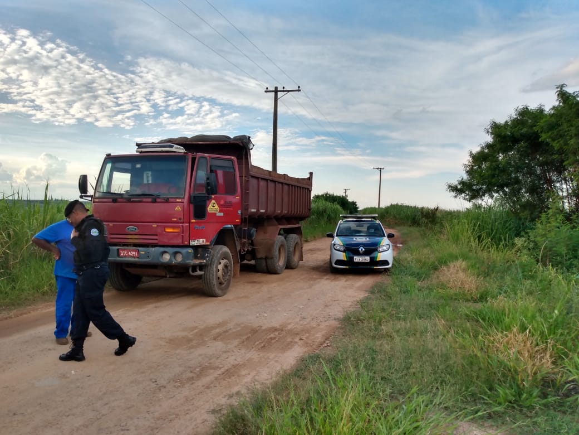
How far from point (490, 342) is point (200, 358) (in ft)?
10.3

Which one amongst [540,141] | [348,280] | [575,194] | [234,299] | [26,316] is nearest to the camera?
[26,316]

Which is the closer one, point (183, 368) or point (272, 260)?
point (183, 368)

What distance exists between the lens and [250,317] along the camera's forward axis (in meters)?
6.84

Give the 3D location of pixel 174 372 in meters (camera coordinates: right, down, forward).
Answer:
(-1.19, 1.60, 4.47)

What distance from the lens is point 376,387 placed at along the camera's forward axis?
12.0 feet

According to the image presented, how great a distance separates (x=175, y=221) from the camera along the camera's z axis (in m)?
7.29

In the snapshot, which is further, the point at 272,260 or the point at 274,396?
the point at 272,260

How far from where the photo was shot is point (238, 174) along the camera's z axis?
9.01 metres

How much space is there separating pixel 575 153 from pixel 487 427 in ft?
35.8

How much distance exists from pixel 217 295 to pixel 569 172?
10.5 metres

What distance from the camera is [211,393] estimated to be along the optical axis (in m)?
3.97

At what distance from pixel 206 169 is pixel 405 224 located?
32.5 meters

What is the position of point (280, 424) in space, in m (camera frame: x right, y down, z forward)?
(-0.06, 1.36, 2.83)

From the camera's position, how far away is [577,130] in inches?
441

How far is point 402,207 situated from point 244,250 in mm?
34347

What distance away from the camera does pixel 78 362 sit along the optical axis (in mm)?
4699

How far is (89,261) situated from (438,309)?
190 inches

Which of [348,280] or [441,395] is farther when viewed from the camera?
[348,280]

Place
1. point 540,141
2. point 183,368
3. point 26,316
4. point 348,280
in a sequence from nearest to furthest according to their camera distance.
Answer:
point 183,368, point 26,316, point 348,280, point 540,141

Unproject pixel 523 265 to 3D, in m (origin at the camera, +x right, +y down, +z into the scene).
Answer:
(4.89, 1.01, 8.99)

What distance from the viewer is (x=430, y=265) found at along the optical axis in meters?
10.9

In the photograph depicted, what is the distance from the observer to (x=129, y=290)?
8688 mm
